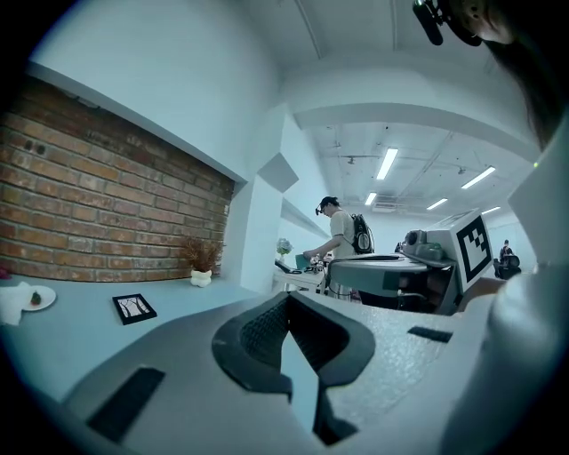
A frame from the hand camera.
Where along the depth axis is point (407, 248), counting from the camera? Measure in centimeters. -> 14.2
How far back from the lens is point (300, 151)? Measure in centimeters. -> 113.1
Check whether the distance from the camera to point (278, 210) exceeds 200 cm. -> No
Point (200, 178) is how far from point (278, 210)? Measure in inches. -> 26.3
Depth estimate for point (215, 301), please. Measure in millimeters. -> 491
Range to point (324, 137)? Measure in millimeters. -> 2246
